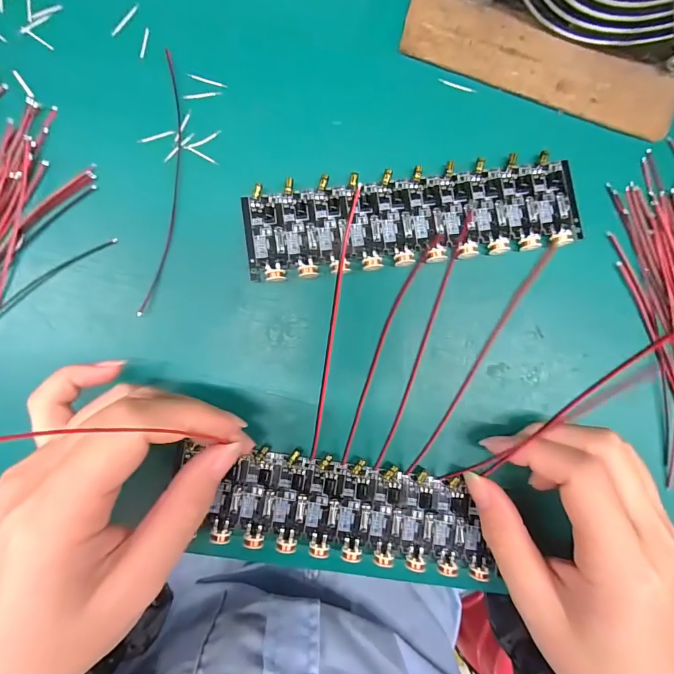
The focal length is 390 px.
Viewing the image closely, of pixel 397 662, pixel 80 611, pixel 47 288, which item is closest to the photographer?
pixel 80 611

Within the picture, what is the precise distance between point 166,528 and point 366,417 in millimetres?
99

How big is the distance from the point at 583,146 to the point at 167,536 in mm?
257

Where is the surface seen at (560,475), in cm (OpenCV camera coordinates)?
(8.9, 5.5, 15.4)

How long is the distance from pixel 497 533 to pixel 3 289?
0.851 ft

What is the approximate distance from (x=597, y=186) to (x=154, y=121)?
226 mm

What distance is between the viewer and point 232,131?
191mm

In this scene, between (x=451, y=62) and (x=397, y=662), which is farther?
(x=397, y=662)

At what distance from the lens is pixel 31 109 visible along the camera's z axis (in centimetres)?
18.4

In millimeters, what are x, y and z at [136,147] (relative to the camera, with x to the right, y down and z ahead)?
(-99, -94, 190)

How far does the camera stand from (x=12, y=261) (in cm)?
18.8

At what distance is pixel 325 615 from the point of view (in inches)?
8.87

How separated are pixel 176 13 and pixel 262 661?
1.056 feet

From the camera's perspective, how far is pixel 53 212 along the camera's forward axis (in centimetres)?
19.0

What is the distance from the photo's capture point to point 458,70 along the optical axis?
195 mm

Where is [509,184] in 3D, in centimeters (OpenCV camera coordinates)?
(8.7, -7.7, 19.4)

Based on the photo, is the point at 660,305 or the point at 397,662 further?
the point at 397,662

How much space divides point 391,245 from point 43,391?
164mm

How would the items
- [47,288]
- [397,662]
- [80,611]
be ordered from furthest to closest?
[397,662] → [47,288] → [80,611]

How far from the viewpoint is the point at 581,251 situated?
19.7 cm

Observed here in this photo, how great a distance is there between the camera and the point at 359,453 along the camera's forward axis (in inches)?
7.60

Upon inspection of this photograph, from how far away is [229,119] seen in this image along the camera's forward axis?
7.53 inches
